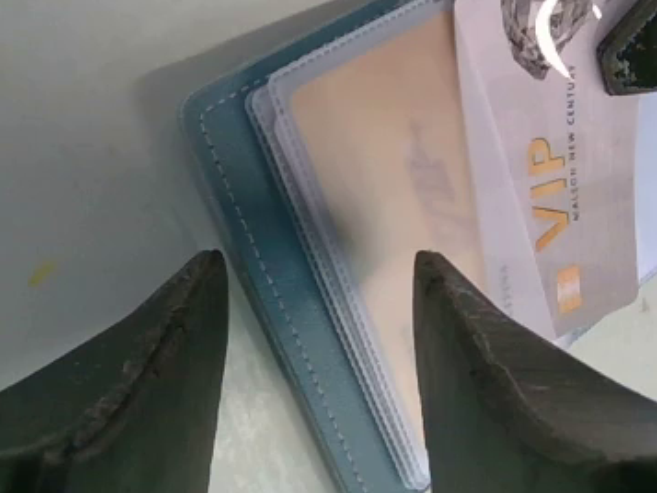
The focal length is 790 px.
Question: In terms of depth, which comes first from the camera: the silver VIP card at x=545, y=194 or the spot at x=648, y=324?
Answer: the silver VIP card at x=545, y=194

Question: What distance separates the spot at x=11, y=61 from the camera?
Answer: 13 cm

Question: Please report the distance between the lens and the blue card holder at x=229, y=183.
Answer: 14 cm

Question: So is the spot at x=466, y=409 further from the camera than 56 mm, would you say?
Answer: yes

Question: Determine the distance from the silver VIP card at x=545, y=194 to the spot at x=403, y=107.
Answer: 5 cm

